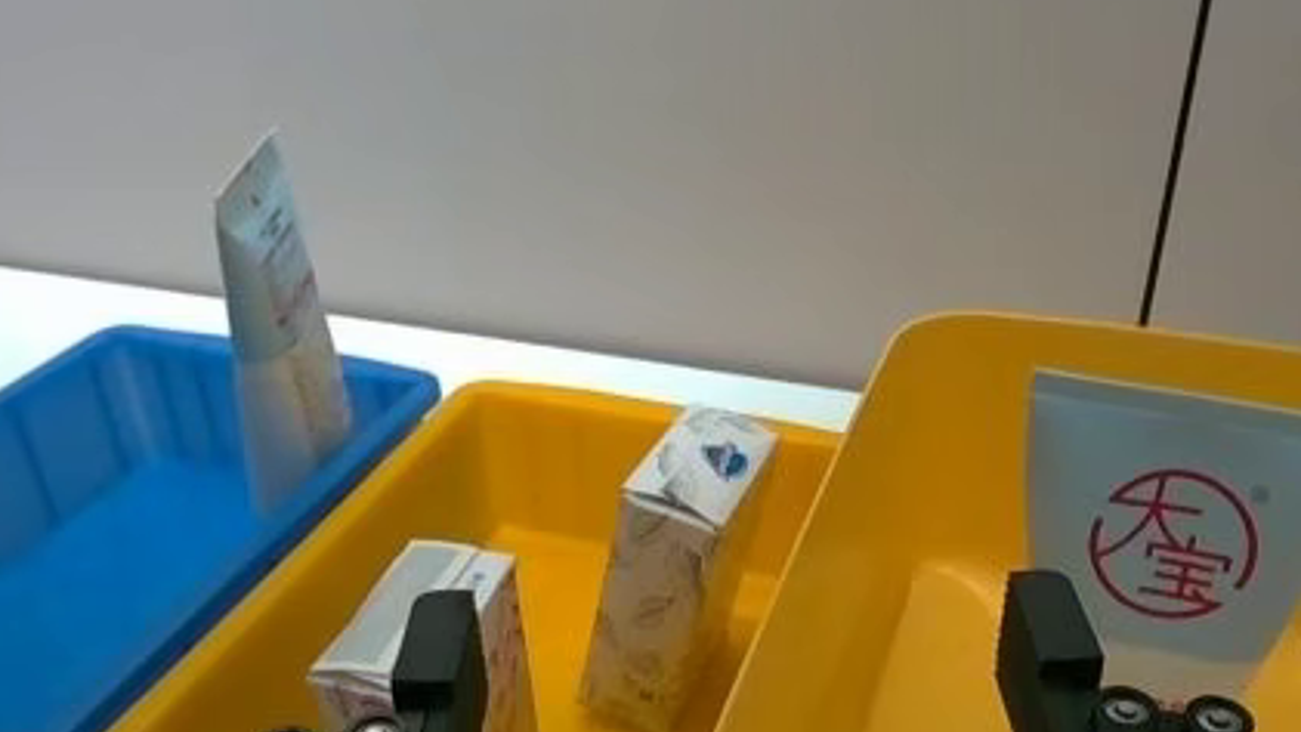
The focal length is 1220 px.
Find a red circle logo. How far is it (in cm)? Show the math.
Position in the image: (1172, 542)
Opposite edges: (1089, 543), (1256, 543)
Size in the image = 1256 - 1089 = 167 px
Real size ~ 3.7 cm
Depth = focal length * real size / size in the image = 1220 * 3.7 / 167 = 27.0 cm
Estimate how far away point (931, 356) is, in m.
0.435
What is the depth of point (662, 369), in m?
0.659
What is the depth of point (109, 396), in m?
0.555
